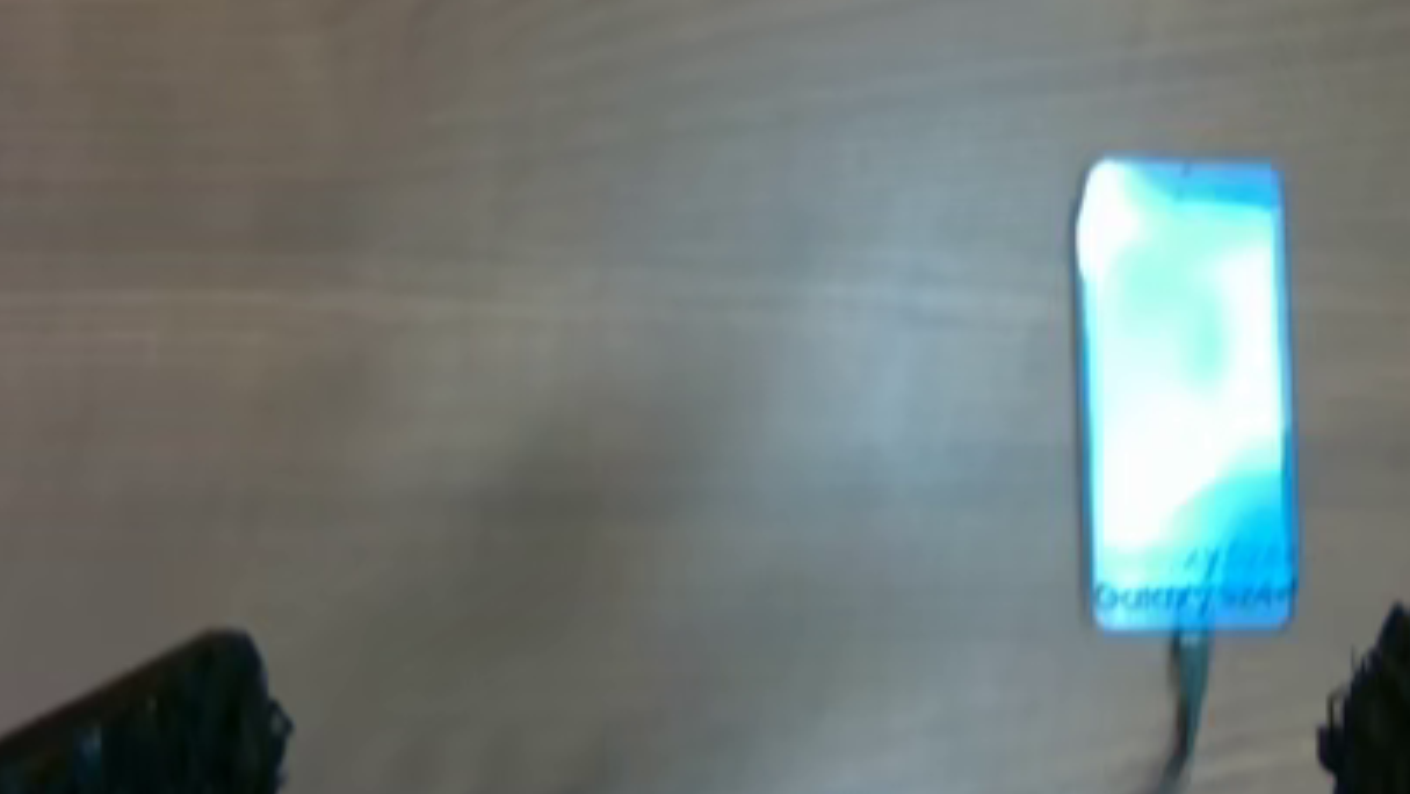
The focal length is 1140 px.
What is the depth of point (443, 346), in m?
0.400
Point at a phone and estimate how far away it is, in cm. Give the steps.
Location: (1178, 224)
Endpoints: (1178, 163), (1193, 629)
Size in pixels = sqrt((1193 - 1178)^2 + (629 - 163)^2) = 466 px
Actual size ≈ 17.1 cm
Depth = focal length * actual size / size in pixels = 1140 * 17.1 / 466 = 41.8 cm
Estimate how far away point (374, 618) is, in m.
0.387
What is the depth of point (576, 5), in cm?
42.0
